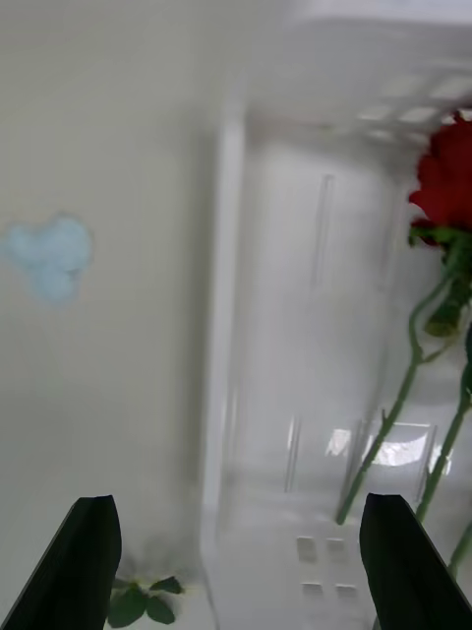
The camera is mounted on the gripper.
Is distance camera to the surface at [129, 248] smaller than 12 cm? No.
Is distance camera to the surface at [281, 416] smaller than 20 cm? No.
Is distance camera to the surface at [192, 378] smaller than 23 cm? No.
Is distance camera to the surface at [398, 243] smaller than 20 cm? No.
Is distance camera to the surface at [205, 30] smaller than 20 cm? No.
